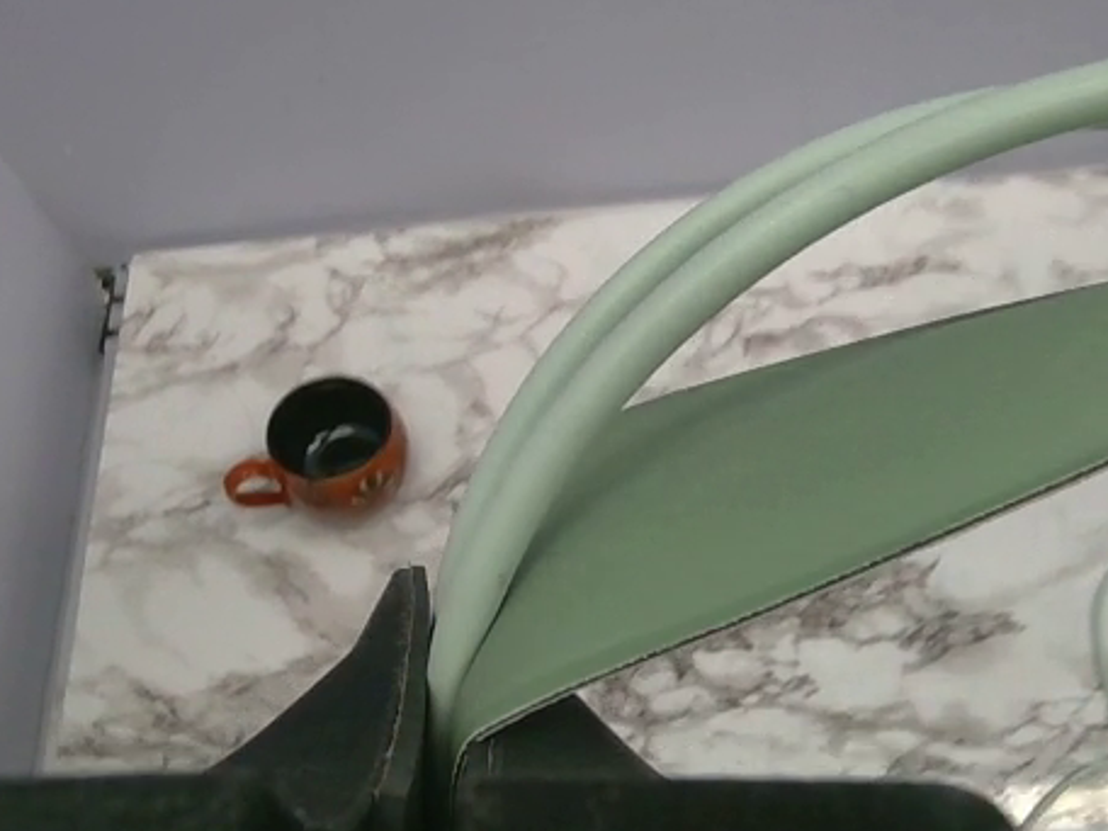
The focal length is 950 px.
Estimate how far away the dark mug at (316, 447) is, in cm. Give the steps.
Real span: about 7.7 cm
Endpoints: (314, 507), (319, 381)
Span in the image = sqrt((319 - 314)^2 + (507 - 381)^2) = 126 px
Depth = focal length * real span / span in the image = 950 * 7.7 / 126 = 58.1 cm
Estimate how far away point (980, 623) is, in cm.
53.2
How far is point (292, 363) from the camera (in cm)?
64.0
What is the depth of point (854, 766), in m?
0.503
